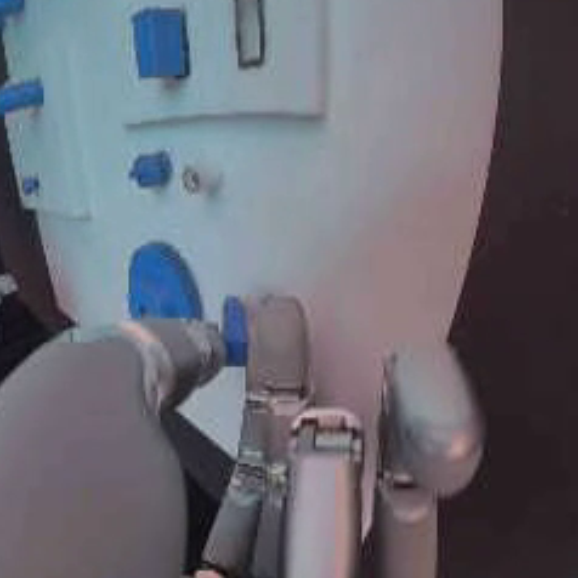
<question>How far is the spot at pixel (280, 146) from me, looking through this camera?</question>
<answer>12.8cm</answer>
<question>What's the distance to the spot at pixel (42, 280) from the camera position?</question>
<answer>34.9cm</answer>
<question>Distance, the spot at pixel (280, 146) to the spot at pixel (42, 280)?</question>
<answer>38.7cm</answer>
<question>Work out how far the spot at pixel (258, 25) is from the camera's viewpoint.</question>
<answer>10.9cm</answer>
